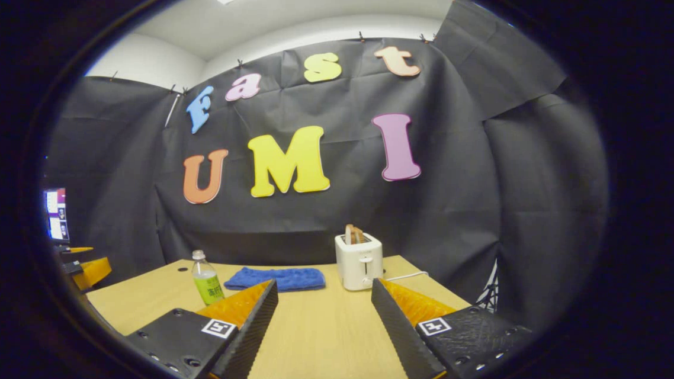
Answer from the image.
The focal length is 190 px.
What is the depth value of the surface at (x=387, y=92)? 75.7 centimeters from the camera.
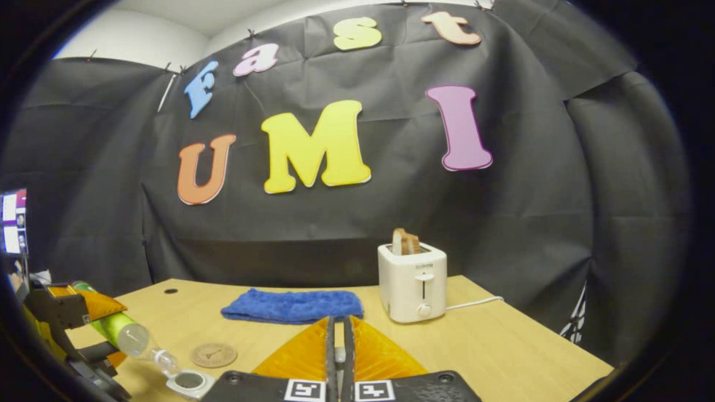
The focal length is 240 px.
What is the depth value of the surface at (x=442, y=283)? 39.6 centimeters from the camera.
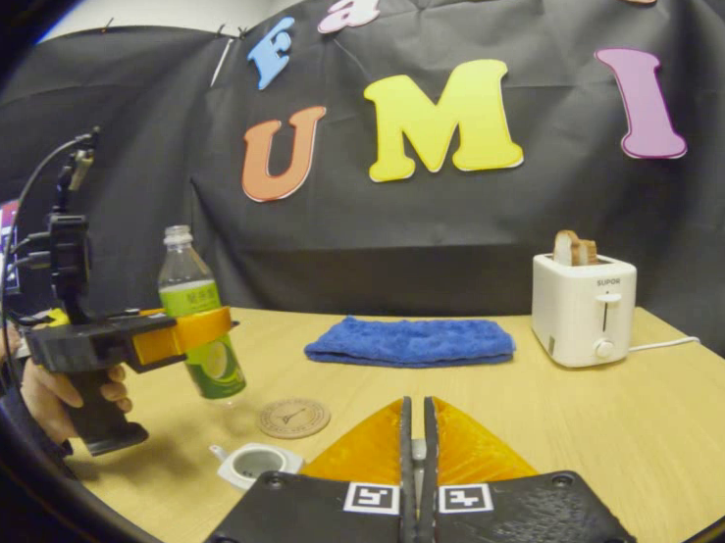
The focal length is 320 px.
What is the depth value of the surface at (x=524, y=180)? 53.2 centimeters from the camera.
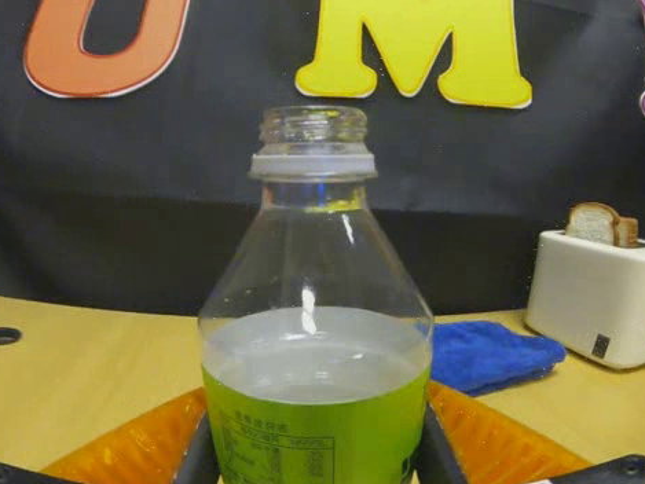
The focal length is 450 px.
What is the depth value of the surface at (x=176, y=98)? 48.5 centimeters from the camera.
